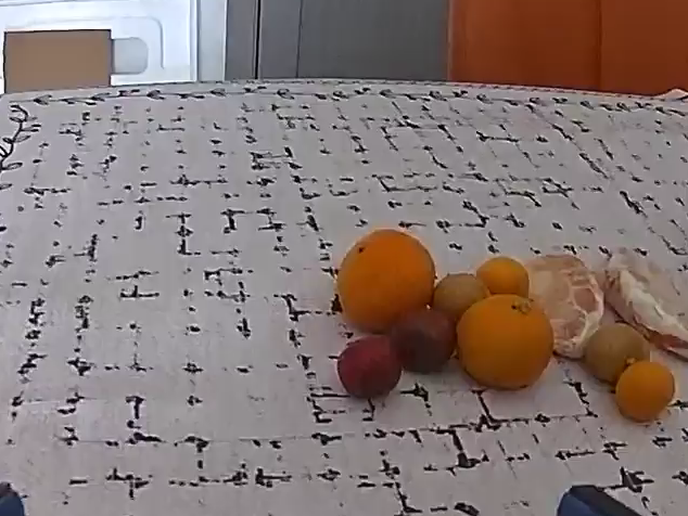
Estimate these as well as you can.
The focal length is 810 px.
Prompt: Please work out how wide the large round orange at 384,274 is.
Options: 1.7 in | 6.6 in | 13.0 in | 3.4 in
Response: 1.7 in

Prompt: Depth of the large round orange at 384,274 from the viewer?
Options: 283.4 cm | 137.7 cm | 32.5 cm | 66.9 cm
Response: 32.5 cm

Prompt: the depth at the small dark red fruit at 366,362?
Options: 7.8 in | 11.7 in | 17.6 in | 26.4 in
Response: 11.7 in

